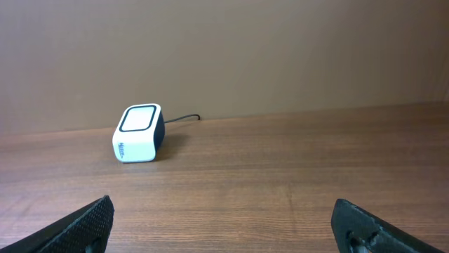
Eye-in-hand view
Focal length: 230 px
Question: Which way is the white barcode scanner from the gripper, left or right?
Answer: left

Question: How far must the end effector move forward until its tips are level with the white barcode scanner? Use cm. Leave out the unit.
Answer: 34.4

